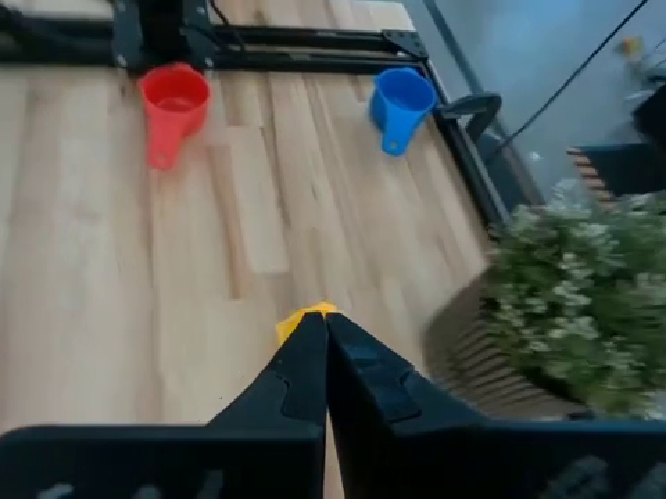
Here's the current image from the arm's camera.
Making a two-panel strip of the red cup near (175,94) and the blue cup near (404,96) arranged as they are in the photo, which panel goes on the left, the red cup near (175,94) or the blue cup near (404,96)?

the red cup

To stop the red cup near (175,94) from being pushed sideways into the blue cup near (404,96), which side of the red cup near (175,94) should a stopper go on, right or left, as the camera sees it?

right

